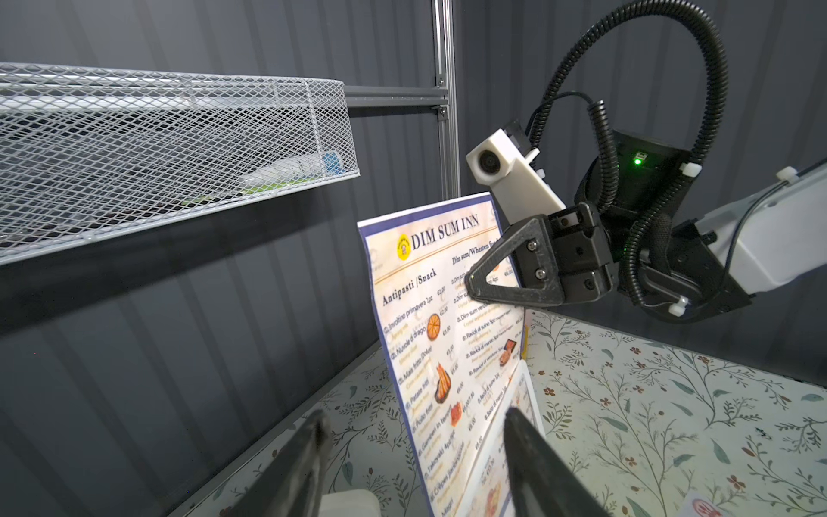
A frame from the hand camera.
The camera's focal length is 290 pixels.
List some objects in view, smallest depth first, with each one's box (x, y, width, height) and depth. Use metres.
1. white wire mesh basket: [0, 63, 359, 201]; 0.208 m
2. white plastic object: [466, 129, 100, 95]; 0.237 m
3. white plastic object: [668, 296, 21, 22]; 0.238 m

